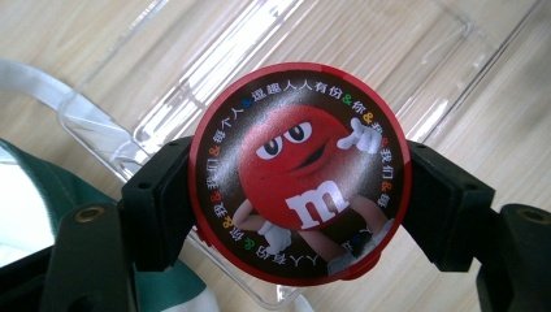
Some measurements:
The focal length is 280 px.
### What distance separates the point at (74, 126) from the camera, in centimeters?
22.3 cm.

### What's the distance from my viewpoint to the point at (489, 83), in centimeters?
23.2 cm.

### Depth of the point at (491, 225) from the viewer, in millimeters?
70 mm.

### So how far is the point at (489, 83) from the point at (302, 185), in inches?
9.5 in.

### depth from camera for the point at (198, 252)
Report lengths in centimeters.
22.1 cm.

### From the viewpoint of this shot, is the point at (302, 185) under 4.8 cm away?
No.

